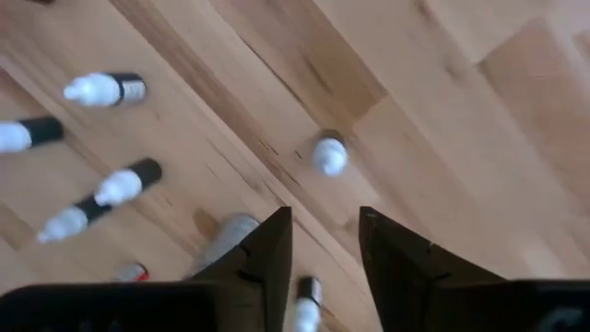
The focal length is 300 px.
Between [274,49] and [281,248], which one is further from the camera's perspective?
[274,49]

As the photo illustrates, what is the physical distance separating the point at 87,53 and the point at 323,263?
0.689ft

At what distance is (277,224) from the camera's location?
8.7 centimetres

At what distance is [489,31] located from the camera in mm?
159

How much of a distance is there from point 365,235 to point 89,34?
20.5cm

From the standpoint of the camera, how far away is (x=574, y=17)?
15.3cm

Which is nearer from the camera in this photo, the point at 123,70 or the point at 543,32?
the point at 543,32

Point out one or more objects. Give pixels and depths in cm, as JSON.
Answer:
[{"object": "small white-capped bottle", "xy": [328, 154], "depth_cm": 14.6}]

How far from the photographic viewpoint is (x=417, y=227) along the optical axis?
19.9 centimetres

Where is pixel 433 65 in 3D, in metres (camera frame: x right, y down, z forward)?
(0.076, -0.058, 0.167)

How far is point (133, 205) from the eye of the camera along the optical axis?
22.0 centimetres

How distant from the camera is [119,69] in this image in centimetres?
18.9

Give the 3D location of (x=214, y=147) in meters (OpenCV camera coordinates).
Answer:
(-0.057, -0.013, 0.198)

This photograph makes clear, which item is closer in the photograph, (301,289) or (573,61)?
(573,61)

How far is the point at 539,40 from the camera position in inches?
6.21

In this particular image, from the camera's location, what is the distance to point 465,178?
18.5 cm

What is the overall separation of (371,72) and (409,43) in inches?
0.98

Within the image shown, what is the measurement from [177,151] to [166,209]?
0.047m
